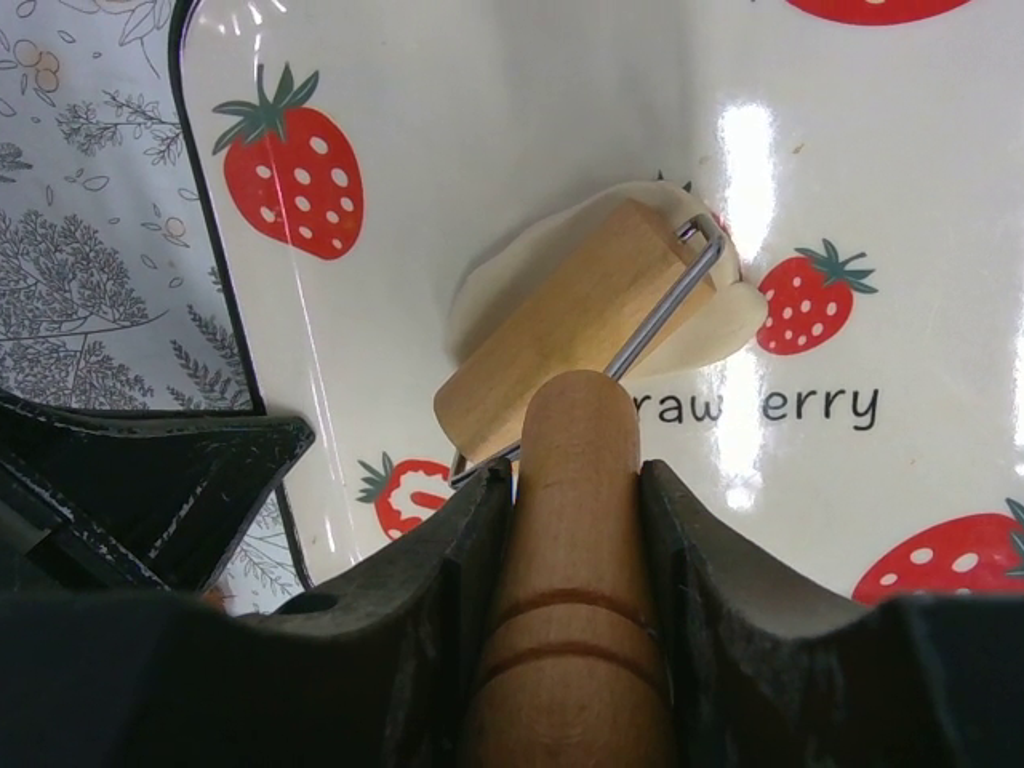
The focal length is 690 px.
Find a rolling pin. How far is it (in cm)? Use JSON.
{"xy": [568, 708], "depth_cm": 8.7}
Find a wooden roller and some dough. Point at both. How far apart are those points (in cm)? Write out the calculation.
Wooden roller: at (564, 335), depth ≈ 22.0 cm
Dough: at (503, 280), depth ≈ 24.4 cm
Gap across the image ≈ 3.0 cm
Depth gap = 24.4 − 22.0 = 2.4 cm
Distance = √(gap across the image² + depth gap²) = √(3.0² + 2.4²) = 3.8 cm
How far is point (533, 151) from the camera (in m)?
0.228
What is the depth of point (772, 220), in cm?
22.9
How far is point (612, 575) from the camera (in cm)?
10.9
